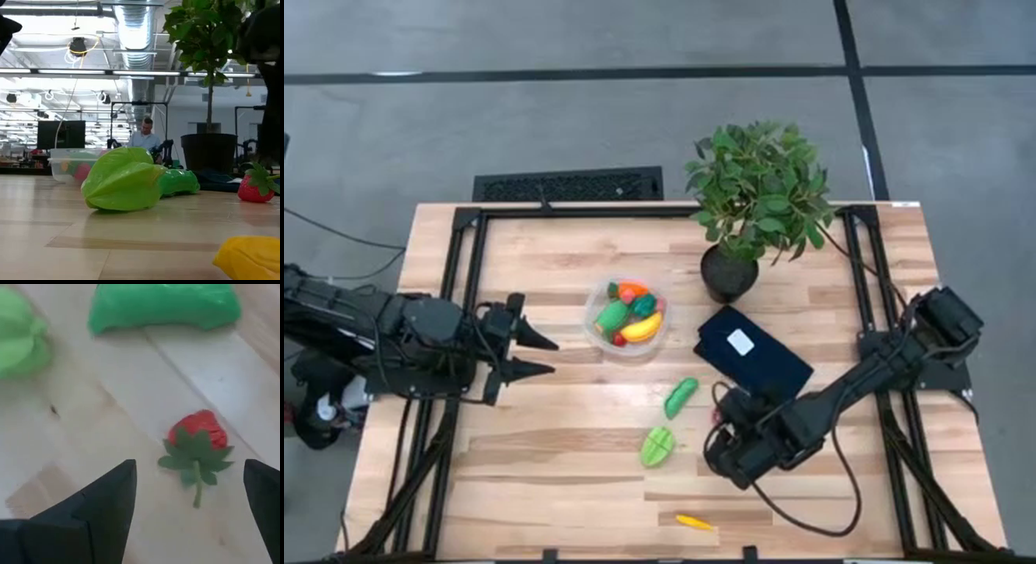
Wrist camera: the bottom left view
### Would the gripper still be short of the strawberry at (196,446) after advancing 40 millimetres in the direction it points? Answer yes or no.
No.

